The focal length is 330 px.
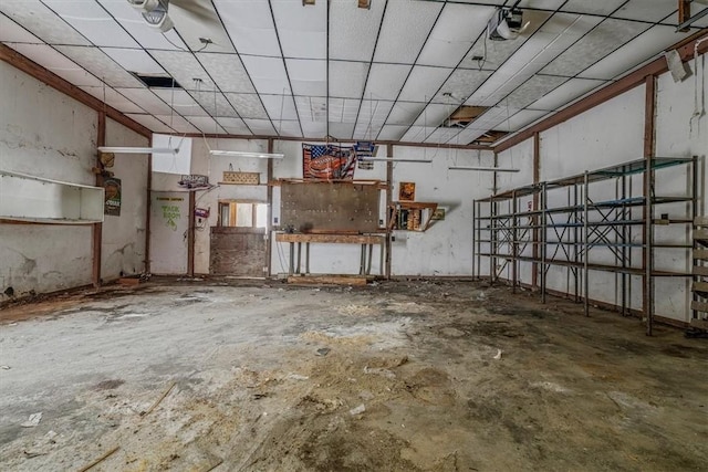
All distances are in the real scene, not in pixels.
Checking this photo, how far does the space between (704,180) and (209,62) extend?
20.1ft

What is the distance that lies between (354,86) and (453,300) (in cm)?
373

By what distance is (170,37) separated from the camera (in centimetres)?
389

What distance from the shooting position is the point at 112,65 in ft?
15.2

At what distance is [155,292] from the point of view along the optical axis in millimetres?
5691

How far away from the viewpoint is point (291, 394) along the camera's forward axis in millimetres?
2127

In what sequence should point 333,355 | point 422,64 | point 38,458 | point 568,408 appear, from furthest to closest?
point 422,64 → point 333,355 → point 568,408 → point 38,458

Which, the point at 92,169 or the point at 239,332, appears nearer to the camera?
the point at 239,332

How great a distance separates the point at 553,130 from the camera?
625 cm

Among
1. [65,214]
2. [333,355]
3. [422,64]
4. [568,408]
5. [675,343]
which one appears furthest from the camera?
[65,214]

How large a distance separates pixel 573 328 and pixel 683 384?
142 cm

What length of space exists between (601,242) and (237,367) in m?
5.28

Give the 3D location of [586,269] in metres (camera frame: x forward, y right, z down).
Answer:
(4.31, 3.03, 0.43)

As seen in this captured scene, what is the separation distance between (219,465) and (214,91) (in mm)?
5443

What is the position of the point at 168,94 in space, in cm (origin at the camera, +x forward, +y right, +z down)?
(556, -312, -238)

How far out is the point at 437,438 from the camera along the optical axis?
66.2 inches

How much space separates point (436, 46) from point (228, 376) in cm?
411

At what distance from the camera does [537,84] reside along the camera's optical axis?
16.1ft

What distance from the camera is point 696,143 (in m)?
3.76

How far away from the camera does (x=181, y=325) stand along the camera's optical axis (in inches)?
145

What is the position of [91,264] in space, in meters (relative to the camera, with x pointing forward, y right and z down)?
(6.00, -4.76, 0.52)

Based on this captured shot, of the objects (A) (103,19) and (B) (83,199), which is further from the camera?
(B) (83,199)
